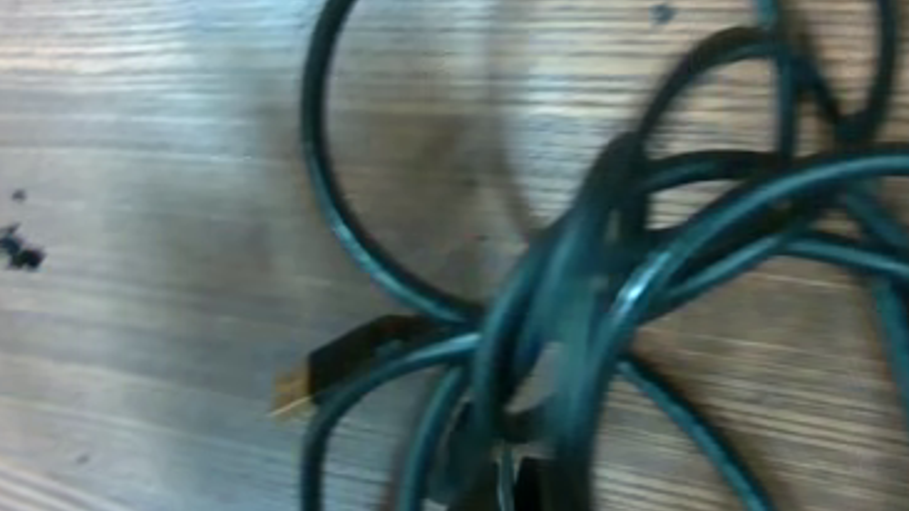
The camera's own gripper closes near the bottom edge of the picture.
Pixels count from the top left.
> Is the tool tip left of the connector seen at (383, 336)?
No
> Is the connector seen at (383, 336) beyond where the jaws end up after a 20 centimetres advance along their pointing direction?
No
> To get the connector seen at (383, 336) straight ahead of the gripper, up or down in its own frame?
Down
